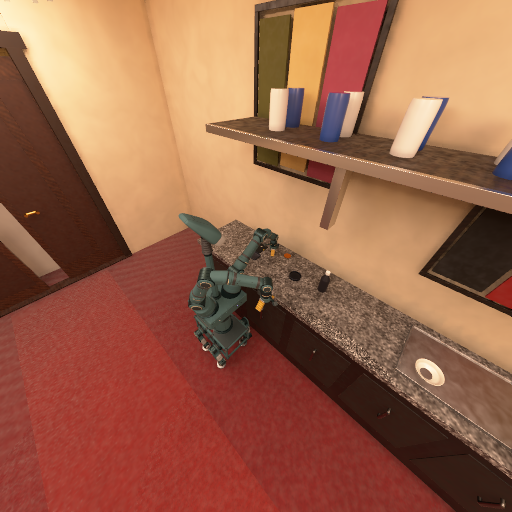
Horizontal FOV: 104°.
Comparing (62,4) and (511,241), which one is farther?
(62,4)

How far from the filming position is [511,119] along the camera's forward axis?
0.949m

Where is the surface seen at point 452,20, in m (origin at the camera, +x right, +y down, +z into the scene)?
(0.913, -1.094, 0.929)

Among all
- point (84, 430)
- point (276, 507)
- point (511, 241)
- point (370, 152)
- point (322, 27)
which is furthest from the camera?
point (84, 430)

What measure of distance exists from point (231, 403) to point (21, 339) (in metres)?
2.502

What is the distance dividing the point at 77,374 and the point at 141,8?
153.20 inches

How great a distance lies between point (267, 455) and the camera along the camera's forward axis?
161.6 cm

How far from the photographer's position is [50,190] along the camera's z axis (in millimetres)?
2307

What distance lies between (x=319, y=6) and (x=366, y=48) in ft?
1.294

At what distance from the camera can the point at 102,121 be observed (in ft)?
7.658

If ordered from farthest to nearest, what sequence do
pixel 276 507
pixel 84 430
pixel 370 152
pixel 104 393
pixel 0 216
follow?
pixel 0 216, pixel 104 393, pixel 84 430, pixel 276 507, pixel 370 152

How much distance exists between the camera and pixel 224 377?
6.640 ft

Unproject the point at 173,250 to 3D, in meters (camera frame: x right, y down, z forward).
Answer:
(-1.422, -0.095, 3.445)

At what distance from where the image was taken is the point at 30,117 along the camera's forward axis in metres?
1.964

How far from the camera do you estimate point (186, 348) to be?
7.315 ft

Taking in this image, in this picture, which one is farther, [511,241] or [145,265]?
[145,265]

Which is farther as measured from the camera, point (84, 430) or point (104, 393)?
point (104, 393)

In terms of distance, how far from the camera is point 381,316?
153.0cm

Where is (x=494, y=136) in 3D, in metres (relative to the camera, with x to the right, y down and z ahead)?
(1.200, -0.601, 1.006)

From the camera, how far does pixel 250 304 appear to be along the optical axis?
209.1 centimetres

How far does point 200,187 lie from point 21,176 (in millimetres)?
1934

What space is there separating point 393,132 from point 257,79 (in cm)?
116.6

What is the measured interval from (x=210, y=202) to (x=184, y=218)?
2.266 meters
